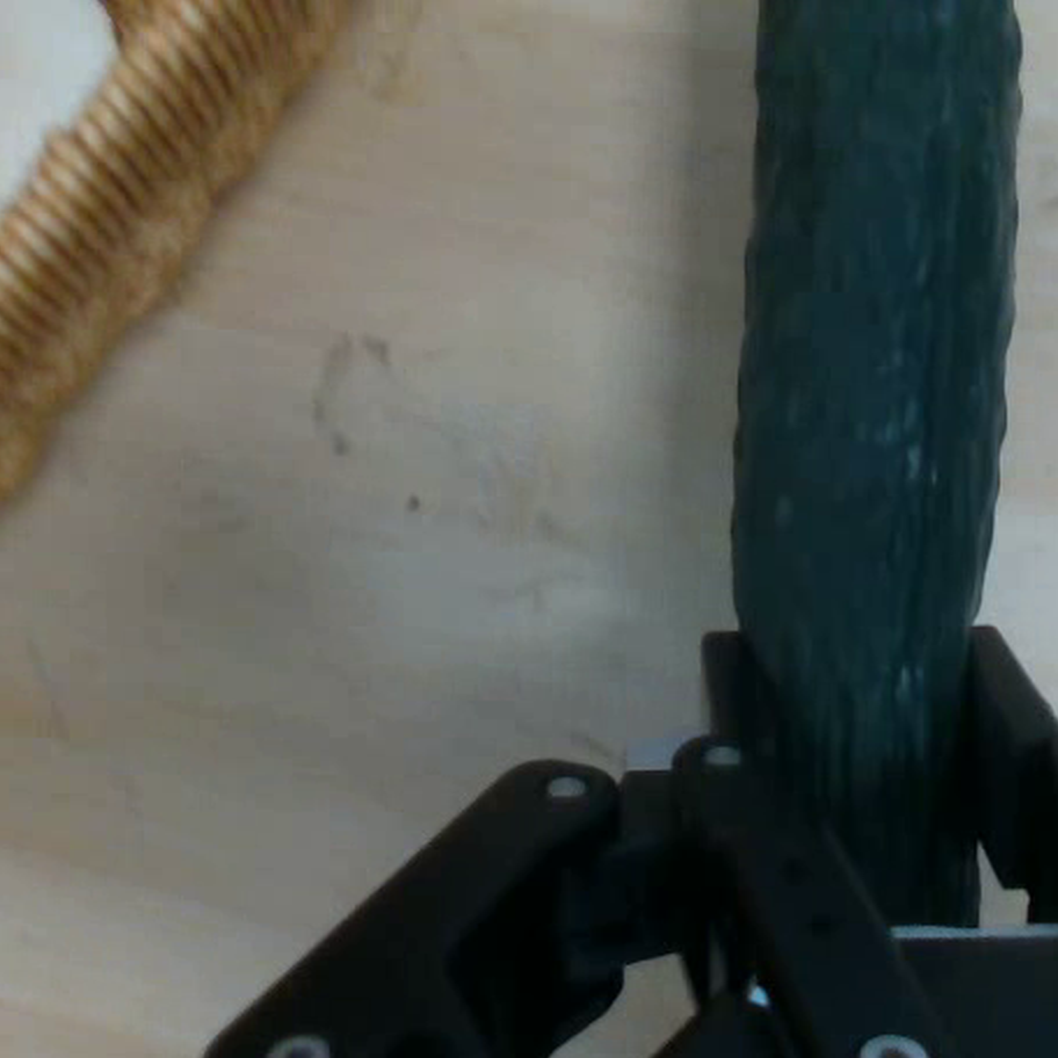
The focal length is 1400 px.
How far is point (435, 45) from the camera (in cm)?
26.0
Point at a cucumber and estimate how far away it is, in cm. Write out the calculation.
Position in the image: (887, 135)
Edge pixels: (737, 447), (997, 461)
Span in pixels = √((997 - 737)² + (461 - 447)²) = 260 px
Real span ≈ 3.3 cm
Depth = focal length · real span / span in pixels = 1400 · 3.3 / 260 = 17.8 cm
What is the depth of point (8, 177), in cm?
20.8
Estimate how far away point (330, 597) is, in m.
0.244
